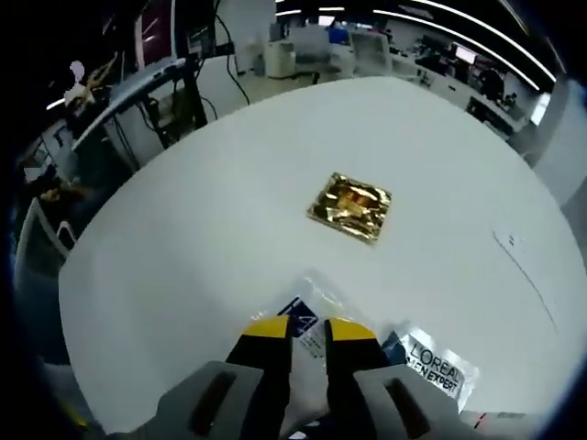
Would a ruler show the gold foil sachet at (349, 205) as wider than 3 centimeters? True or false?
=> True
How far do you reckon the white table at (211, 220) is from the blue label at (307, 312)? Measure in centimeters. Digits only.
=> 11.9
Depth to the blue label at (307, 312), please. Measure in centimeters. Digits only.
=> 12.7
